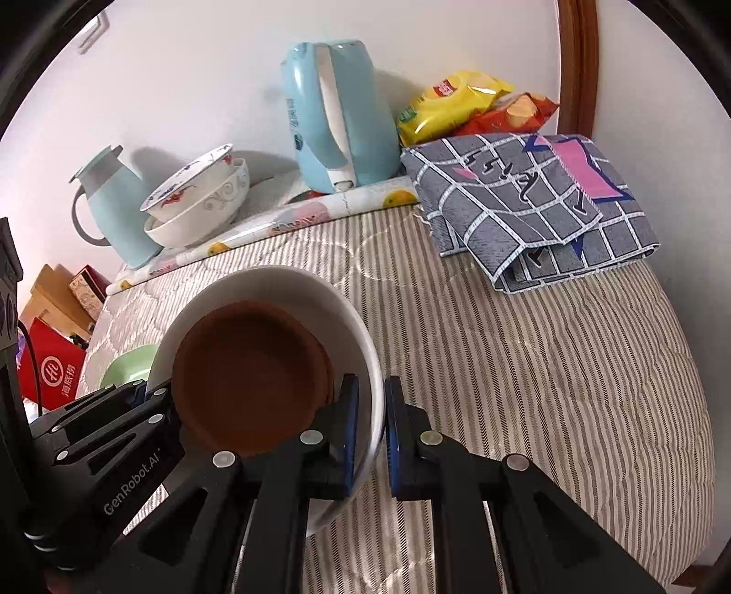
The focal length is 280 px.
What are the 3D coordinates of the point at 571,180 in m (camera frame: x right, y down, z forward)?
(0.216, -0.141, 0.221)

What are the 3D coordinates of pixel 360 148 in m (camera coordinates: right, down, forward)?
(-0.013, -0.193, 0.291)

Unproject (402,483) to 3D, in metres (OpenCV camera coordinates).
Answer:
(0.008, 0.045, 0.064)

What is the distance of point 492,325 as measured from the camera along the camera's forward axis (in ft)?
0.707

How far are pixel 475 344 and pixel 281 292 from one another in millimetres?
153

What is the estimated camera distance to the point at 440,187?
0.231 meters

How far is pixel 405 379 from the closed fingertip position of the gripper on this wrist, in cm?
8.3

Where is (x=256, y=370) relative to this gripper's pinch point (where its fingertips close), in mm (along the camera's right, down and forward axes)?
(-53, -10, -11)

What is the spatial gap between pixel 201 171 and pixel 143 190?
212 millimetres

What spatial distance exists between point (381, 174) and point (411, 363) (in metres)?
0.246

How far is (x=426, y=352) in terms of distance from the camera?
216mm

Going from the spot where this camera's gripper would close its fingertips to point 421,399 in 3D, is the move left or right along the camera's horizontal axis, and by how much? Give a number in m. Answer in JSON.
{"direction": "right", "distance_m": 0.036}

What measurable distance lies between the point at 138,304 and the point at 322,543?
0.437 meters

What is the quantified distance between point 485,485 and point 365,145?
338mm

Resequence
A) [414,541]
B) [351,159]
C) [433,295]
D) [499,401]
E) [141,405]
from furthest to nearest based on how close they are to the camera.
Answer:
[351,159] → [433,295] → [499,401] → [414,541] → [141,405]

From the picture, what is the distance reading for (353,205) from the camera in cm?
30.6

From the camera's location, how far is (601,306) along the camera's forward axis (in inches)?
7.88

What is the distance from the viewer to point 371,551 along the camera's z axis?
0.141 metres

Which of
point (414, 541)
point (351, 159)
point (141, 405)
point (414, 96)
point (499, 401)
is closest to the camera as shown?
point (141, 405)

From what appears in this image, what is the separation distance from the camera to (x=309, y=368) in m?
0.115

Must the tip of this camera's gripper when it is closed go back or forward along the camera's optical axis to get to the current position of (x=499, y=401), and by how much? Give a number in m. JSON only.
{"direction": "forward", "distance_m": 0.054}

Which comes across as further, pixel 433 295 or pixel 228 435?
pixel 433 295

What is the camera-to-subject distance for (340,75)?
22.4 cm

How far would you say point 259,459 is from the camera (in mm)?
69

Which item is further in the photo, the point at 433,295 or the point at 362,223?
the point at 362,223

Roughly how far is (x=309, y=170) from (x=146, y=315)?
0.319 m

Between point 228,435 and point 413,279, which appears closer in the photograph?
point 228,435
